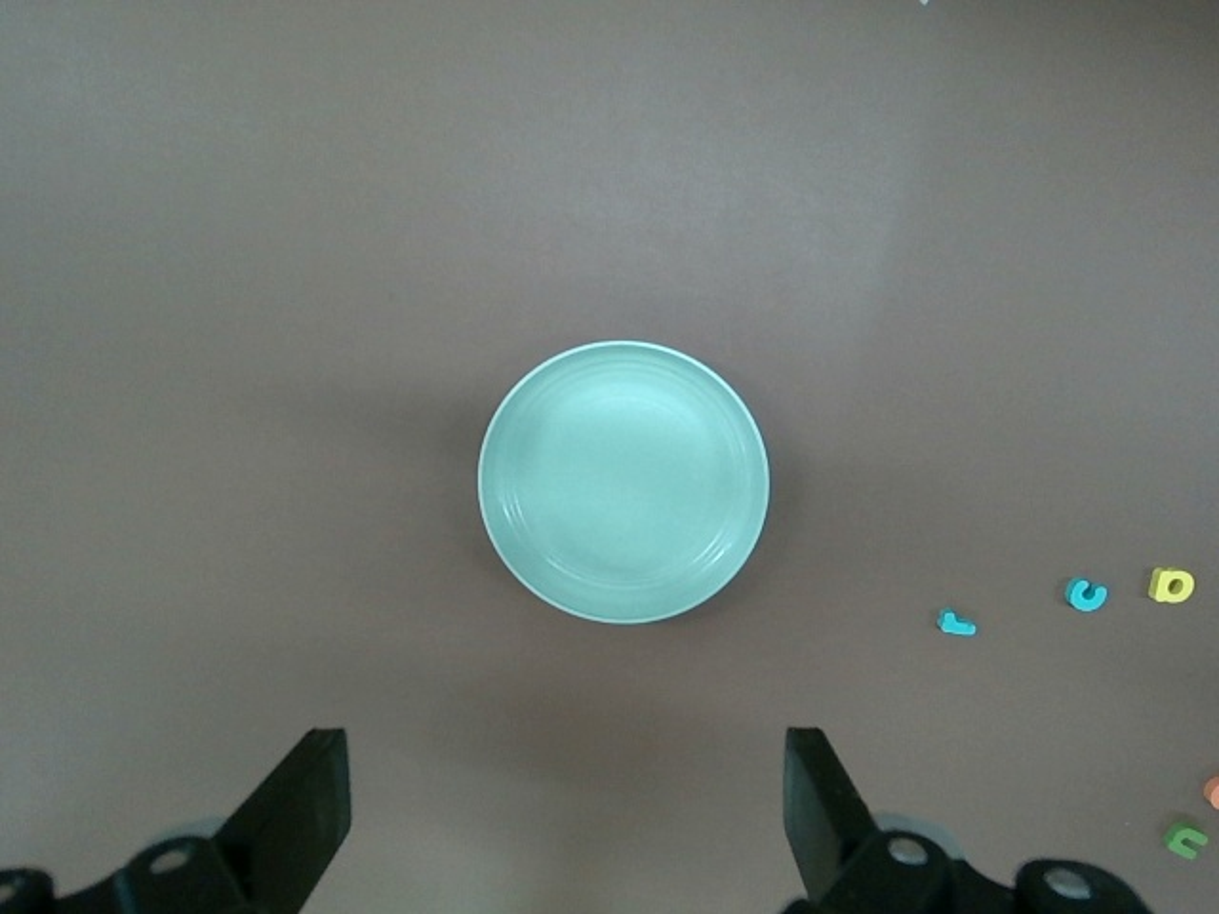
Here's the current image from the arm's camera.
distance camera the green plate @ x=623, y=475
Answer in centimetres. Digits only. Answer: 52.1
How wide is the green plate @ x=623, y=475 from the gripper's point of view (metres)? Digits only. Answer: 0.197
